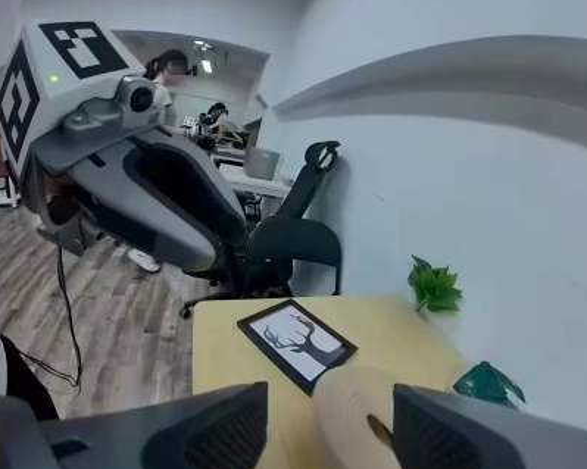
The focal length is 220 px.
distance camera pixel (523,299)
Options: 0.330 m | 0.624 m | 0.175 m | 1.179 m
0.330 m
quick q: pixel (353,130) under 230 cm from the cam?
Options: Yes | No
Yes
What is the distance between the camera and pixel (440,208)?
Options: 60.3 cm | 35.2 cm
60.3 cm
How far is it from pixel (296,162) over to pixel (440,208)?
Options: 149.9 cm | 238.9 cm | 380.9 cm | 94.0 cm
149.9 cm
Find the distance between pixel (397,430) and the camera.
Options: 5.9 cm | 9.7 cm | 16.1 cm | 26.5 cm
5.9 cm
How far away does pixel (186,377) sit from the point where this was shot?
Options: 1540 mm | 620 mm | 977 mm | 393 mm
977 mm
